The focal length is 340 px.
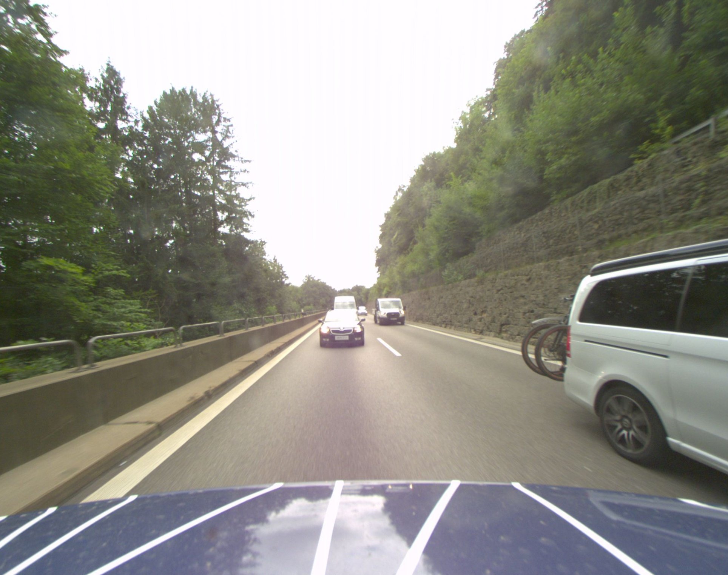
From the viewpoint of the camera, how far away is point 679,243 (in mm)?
7500

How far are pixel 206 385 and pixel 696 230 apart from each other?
10.7m

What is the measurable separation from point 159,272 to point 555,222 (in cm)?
1993

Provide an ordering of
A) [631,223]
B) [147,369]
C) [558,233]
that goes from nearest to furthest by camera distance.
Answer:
[147,369]
[631,223]
[558,233]

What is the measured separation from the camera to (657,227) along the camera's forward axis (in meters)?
8.38

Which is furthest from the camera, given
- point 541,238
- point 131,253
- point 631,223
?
point 131,253

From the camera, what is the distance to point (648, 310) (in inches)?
129

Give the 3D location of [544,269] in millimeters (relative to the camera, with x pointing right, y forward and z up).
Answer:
(6050, 12157, 569)

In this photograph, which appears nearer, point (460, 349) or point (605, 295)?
point (605, 295)

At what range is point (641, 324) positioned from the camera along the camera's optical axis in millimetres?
3252

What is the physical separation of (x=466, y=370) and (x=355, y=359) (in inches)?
135

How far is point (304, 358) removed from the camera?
36.7 feet

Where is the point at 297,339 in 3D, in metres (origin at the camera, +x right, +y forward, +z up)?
(-3.39, 16.93, -2.64)

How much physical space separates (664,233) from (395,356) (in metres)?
7.18

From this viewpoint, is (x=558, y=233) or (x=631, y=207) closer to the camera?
(x=631, y=207)

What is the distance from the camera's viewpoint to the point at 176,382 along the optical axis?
235 inches

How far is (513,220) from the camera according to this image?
18339 mm

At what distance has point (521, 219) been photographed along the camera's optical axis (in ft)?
59.2

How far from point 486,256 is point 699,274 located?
17859 millimetres

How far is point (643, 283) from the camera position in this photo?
3.38 meters

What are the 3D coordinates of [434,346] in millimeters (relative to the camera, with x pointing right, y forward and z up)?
(2600, 13121, -2268)

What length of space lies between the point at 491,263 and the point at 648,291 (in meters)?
16.8
